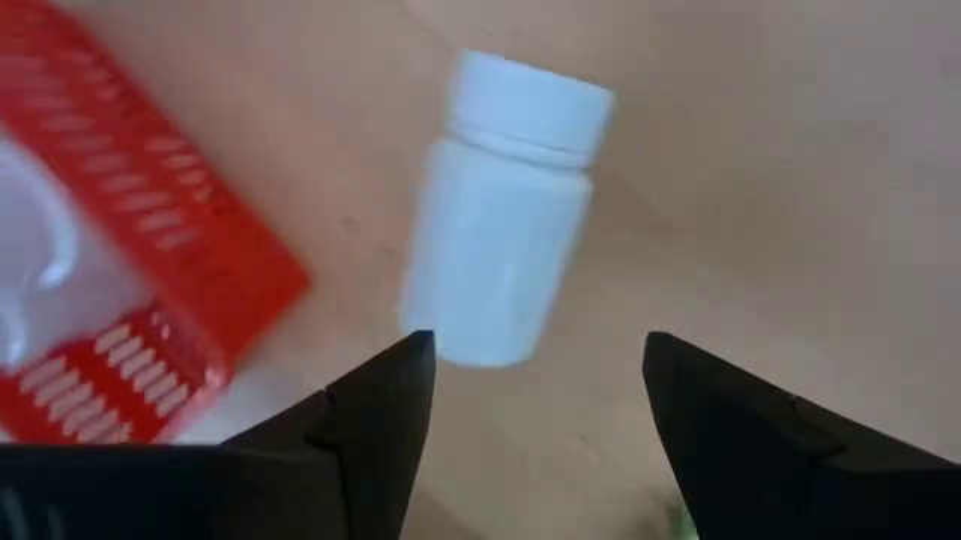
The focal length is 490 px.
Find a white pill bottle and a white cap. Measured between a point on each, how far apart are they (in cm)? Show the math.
White pill bottle: at (505, 195), depth ≈ 11.1 cm
White cap: at (526, 107), depth ≈ 10.7 cm
Difference in the image plane ≈ 1.9 cm
Depth difference = 11.1 - 10.7 = 0.4 cm
Distance = sqrt(difference in the image plane^2 + depth difference^2) = sqrt(1.9^2 + 0.4^2) = 1.9 cm
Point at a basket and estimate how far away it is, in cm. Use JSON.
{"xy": [114, 389], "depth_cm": 19.3}
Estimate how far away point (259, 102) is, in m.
0.169
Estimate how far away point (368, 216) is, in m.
0.170
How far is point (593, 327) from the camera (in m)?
0.156
